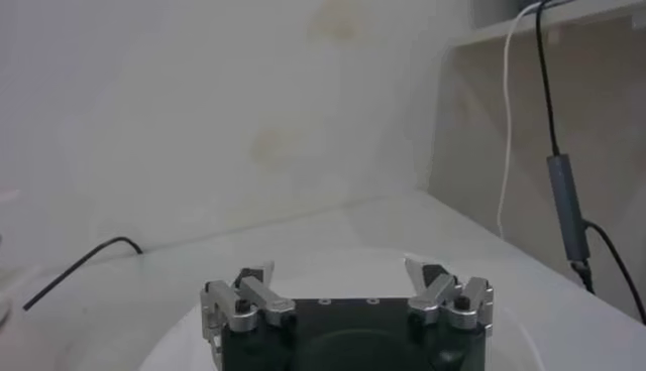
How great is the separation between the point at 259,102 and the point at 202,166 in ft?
0.46

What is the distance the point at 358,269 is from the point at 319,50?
1.131 ft

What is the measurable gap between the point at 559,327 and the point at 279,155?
0.43 m

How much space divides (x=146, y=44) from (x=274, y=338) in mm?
498

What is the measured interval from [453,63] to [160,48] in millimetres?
467

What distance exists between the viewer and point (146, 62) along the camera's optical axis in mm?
486

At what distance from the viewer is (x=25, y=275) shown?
24.3cm

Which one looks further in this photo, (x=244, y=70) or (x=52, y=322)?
(x=244, y=70)

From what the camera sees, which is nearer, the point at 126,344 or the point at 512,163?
the point at 126,344

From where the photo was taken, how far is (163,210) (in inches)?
21.56

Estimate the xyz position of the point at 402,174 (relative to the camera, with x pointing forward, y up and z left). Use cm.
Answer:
(61.2, 2.6, -13.8)

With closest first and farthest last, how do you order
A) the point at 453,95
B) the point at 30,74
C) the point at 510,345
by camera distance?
the point at 510,345
the point at 30,74
the point at 453,95

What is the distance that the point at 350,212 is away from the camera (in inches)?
22.70

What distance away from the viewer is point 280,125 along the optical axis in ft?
1.79

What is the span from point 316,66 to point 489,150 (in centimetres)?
35.2

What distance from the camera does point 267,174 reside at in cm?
56.4

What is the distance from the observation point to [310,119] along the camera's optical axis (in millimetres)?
552

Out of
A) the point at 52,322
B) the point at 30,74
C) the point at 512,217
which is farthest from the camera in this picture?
the point at 512,217

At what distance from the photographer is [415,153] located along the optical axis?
60.4 centimetres

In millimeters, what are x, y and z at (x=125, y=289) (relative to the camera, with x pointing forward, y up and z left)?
(452, -137, 274)

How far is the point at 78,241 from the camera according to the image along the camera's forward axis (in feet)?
1.76

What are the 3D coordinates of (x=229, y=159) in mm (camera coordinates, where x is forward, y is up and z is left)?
(546, 48, 159)

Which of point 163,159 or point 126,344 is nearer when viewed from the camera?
point 126,344
